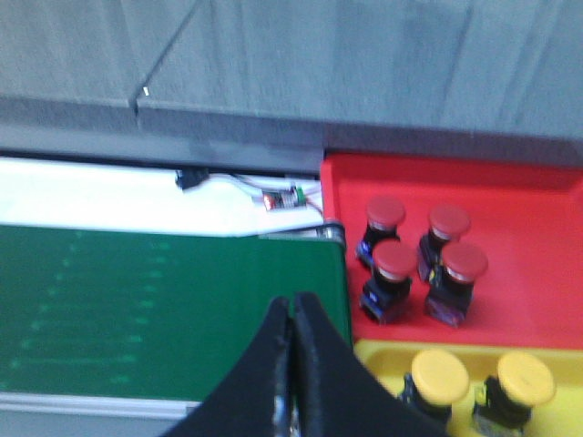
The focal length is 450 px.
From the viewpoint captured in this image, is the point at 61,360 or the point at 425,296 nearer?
the point at 61,360

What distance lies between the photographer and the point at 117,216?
0.510 meters

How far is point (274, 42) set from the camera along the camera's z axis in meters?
0.660

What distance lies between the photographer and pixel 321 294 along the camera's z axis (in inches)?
13.87

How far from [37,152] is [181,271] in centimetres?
34.0

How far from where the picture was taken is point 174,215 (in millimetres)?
515

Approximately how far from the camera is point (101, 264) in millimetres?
363

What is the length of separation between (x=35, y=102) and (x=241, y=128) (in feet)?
0.767

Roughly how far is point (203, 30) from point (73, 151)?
264 mm

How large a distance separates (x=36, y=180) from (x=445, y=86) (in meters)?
0.523

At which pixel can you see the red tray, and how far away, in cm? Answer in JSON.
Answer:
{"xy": [528, 195], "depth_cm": 55.1}

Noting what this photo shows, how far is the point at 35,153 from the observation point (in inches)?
22.75

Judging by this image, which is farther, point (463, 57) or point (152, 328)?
point (463, 57)

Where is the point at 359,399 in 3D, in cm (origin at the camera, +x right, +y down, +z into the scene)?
(1.1, 2.9, 6.9)

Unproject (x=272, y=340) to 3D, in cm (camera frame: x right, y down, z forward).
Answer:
(-0.3, 2.6, 8.9)

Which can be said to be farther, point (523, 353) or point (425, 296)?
point (425, 296)

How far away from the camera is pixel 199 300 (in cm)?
34.3

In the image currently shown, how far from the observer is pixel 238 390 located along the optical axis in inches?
2.86
